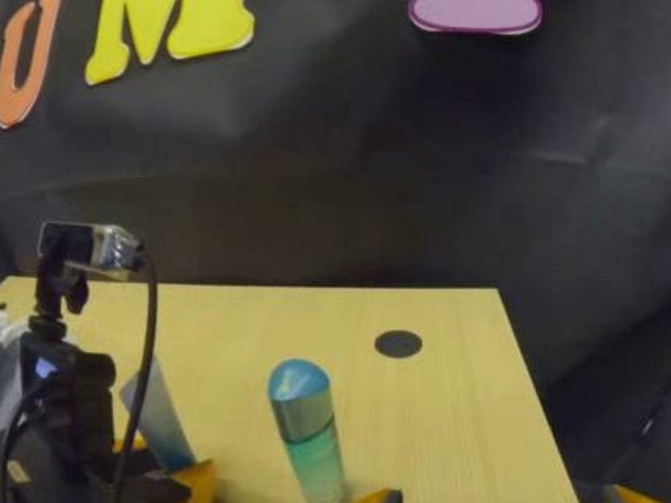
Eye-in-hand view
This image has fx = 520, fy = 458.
Pick the farther one: the bottle at (308, 439) or pixel (115, 310).
=> pixel (115, 310)
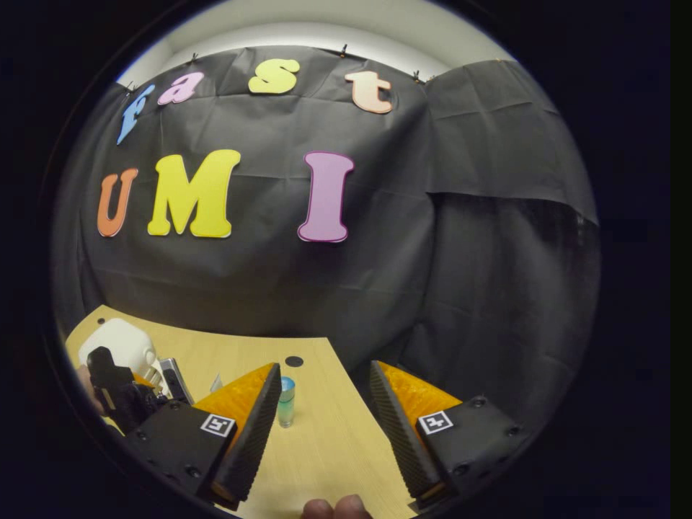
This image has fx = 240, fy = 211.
Pick the farther one: the bottle at (286, 400) or pixel (360, 276).
=> pixel (360, 276)
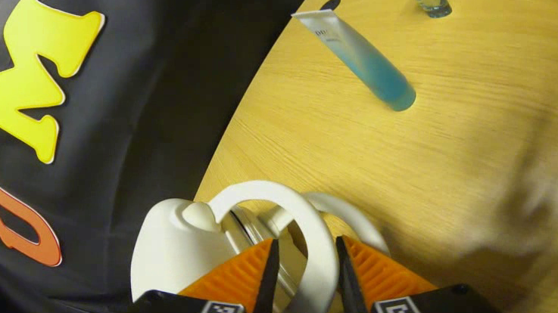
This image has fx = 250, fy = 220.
Pick the farther one: pixel (295, 70) or the suitcase handle at (315, 261).
=> pixel (295, 70)
